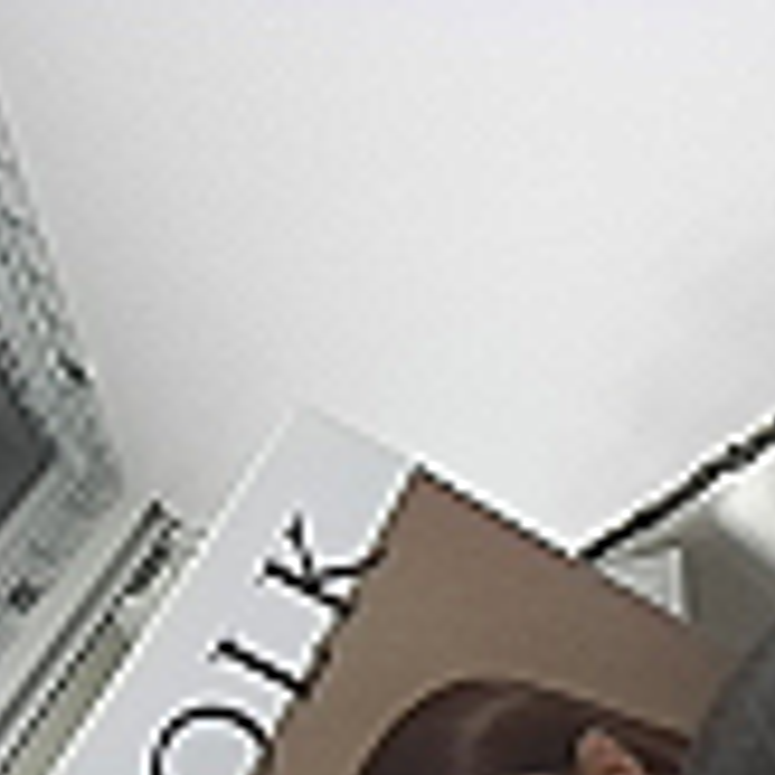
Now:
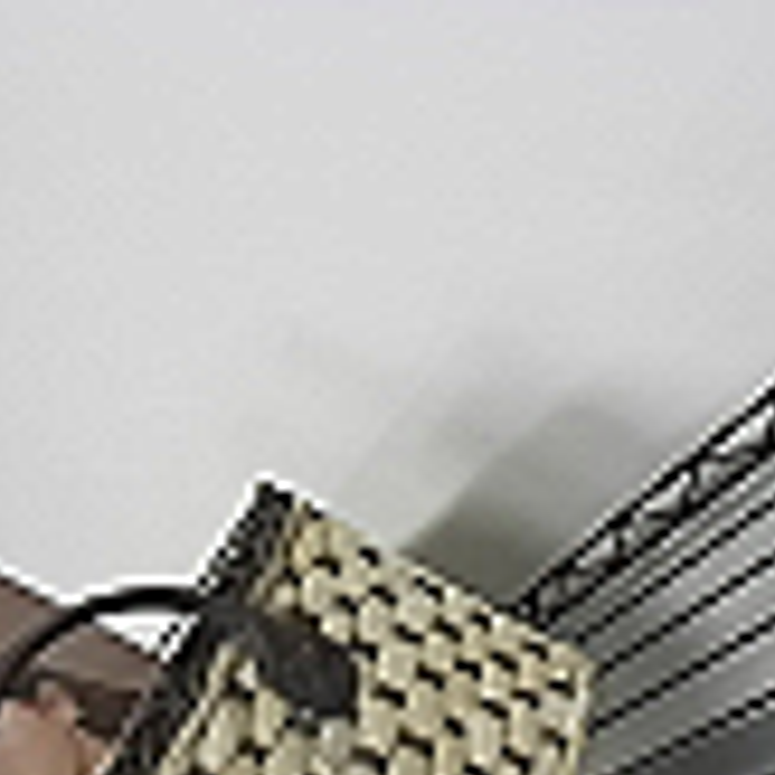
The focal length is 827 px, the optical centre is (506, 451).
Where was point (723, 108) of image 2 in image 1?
out of view
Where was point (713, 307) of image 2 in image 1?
out of view
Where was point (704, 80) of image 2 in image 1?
out of view
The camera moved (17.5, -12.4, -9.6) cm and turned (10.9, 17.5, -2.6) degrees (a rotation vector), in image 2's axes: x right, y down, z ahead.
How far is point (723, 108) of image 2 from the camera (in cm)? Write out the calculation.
Match in image 1: out of view, so can't triangulate
Estimated depth ≈ 36.2 cm
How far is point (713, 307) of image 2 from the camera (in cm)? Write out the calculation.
Match in image 1: out of view, so can't triangulate
Estimated depth ≈ 41.3 cm
